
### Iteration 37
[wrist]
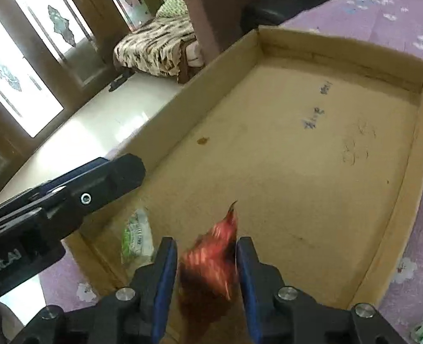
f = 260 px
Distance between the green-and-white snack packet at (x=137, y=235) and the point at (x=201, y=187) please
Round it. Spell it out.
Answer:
Six centimetres.
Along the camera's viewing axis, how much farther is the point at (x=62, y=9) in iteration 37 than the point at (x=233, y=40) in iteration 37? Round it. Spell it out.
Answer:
Seventy-seven centimetres.

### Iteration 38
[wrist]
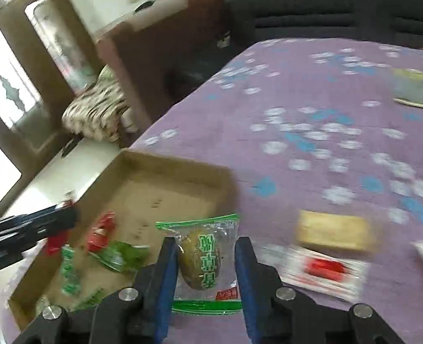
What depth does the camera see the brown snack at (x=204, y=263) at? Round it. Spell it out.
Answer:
Twelve centimetres.

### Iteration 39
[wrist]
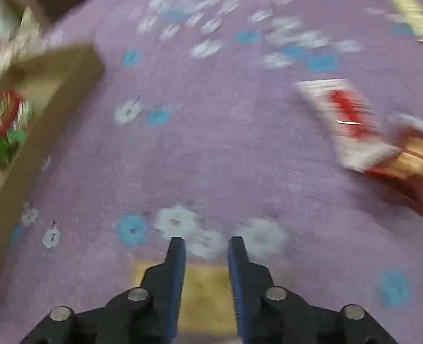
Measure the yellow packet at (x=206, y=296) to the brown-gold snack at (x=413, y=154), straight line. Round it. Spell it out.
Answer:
Fourteen centimetres.
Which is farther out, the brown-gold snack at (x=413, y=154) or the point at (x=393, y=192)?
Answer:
The point at (x=393, y=192).
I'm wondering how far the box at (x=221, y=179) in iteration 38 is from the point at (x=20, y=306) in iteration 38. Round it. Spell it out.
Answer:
Thirty-four centimetres.
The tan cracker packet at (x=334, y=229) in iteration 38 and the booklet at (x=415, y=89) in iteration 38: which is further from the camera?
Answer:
The booklet.
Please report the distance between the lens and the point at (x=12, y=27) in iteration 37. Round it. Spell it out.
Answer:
One hundred seventy-two centimetres.
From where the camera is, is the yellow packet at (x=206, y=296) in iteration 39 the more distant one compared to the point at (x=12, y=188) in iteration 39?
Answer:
No.
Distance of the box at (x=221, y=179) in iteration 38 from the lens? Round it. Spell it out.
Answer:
Twenty-nine centimetres.
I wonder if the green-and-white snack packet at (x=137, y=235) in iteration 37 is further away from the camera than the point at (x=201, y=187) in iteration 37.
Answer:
No.
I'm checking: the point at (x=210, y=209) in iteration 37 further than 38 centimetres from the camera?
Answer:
No.
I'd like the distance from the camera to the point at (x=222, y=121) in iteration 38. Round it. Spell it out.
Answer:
Forty-two centimetres.
